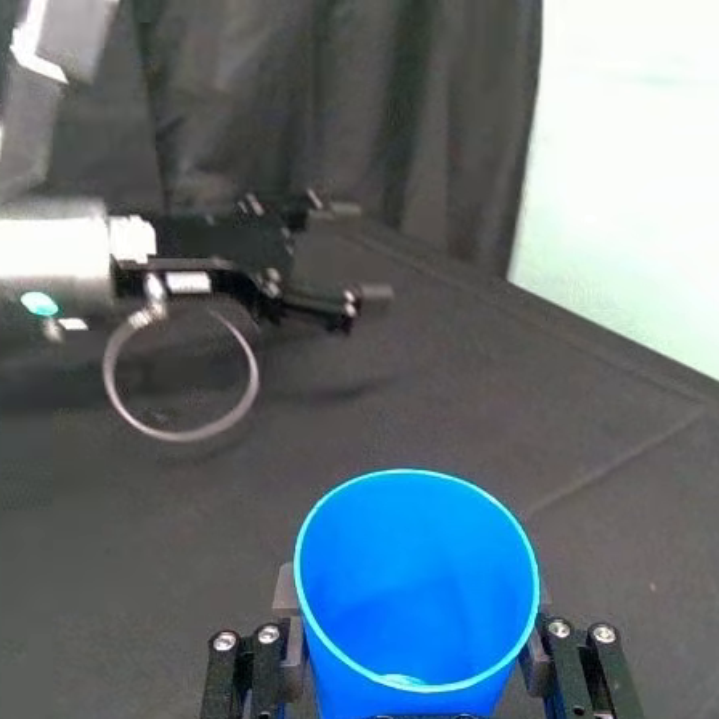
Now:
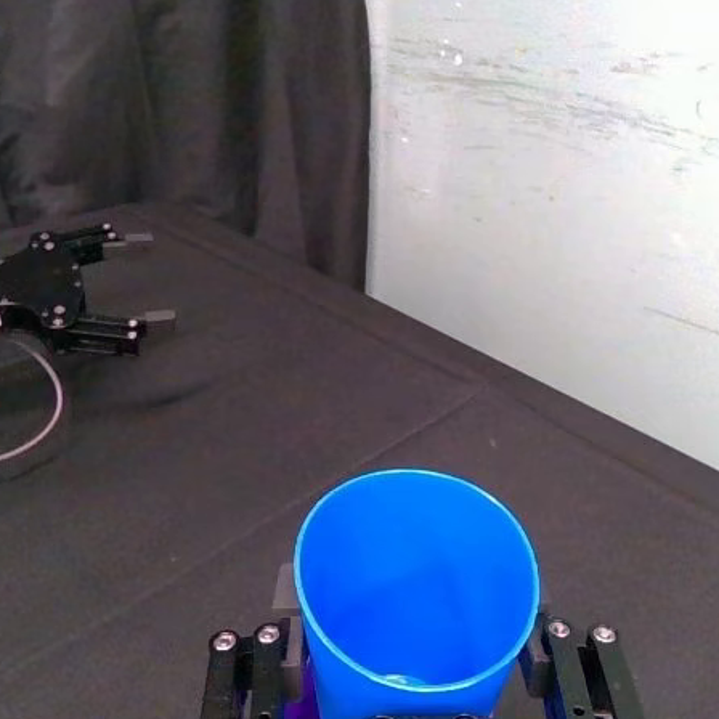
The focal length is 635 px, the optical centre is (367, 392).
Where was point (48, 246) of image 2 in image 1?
[257, 209]
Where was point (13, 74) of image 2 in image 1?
[188, 56]
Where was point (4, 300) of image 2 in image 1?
[215, 260]
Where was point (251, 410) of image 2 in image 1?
[446, 409]
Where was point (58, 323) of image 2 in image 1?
[273, 288]
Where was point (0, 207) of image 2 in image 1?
[158, 191]
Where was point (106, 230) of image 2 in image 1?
[311, 198]
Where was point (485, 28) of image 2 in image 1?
[683, 24]
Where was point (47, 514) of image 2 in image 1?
[239, 502]
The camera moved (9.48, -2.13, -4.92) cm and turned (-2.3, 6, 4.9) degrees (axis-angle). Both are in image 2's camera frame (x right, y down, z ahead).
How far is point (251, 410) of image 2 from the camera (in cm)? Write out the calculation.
Same point in image 1: (446, 409)
Lens distortion: small
With the camera's turn undone = (446, 409) rotated by (2.3, -6, -4.9) degrees = (379, 380)
Shift in x = 379 − 251 = 128 px
Pixels from centre = 379 − 367 = 12 px
Depth = (focal length × move right − pixels from centre × move ahead) / shift = (635 × 9.48 − 12 × (-4.92)) / 128 = (6019.8 − (-59.04)) / 128 = 6078.84 / 128 = 47.5 cm
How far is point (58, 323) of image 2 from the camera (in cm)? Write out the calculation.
Same point in image 1: (273, 288)
Lens distortion: small
With the camera's turn undone = (273, 288) rotated by (2.3, -6, -4.9) degrees = (193, 271)
Shift in x = 193 − 58 = 135 px
Pixels from centre = 193 − 367 = -174 px
Depth = (focal length × move right − pixels from centre × move ahead) / shift = (635 × 9.48 − (-174) × (-4.92)) / 135 = (6019.8 − 856.08) / 135 = 5163.72 / 135 = 38.2 cm
